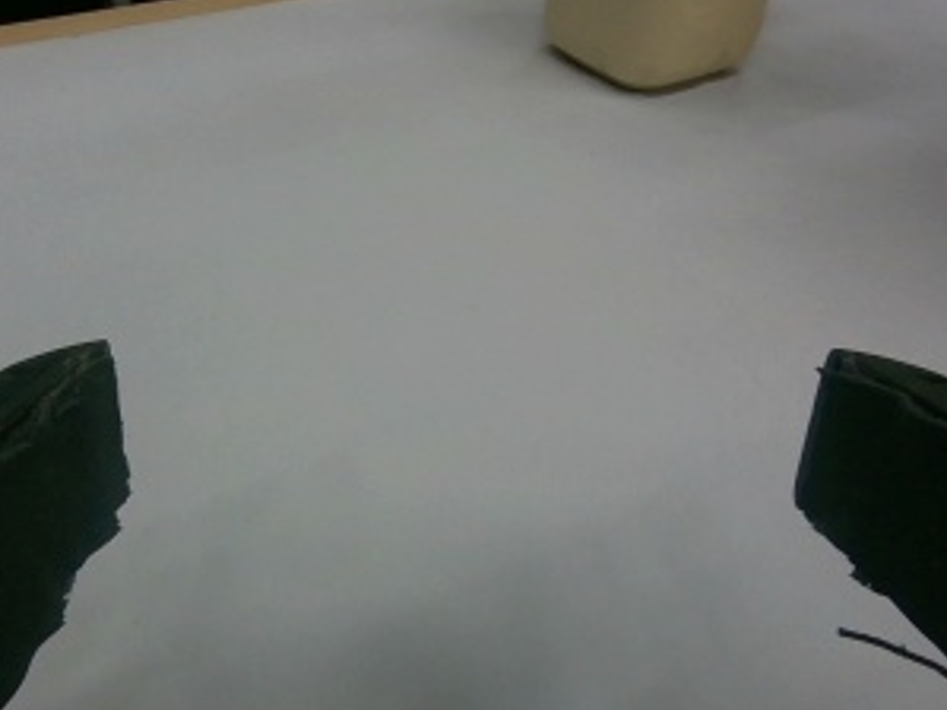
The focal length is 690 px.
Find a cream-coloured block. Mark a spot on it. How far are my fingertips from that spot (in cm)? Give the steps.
Where the fingertips would meet: at (454, 391), depth ≈ 11.4 cm
Cream-coloured block: at (654, 23), depth ≈ 29.3 cm
Ahead = object depth - fingertip depth = 29.3 - 11.4 = 17.9 cm
Right of the fingertips ≈ 10.1 cm
Down from the fingertips ≈ -14.6 cm
Straight-line distance = √(ahead² + right² + down²) = √(17.9² + 10.1² + (-14.6)²) = 25.2 cm
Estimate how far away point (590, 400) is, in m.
0.19
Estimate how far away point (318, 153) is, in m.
0.28
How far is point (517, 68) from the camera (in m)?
0.34
